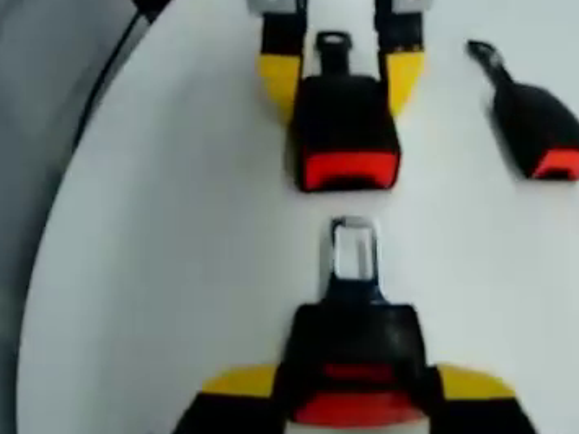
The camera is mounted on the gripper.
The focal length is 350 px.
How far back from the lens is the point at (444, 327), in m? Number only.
0.130
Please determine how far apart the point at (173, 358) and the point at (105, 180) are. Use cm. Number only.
11.7
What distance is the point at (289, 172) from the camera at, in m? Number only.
0.179
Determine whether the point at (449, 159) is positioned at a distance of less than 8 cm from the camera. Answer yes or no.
no
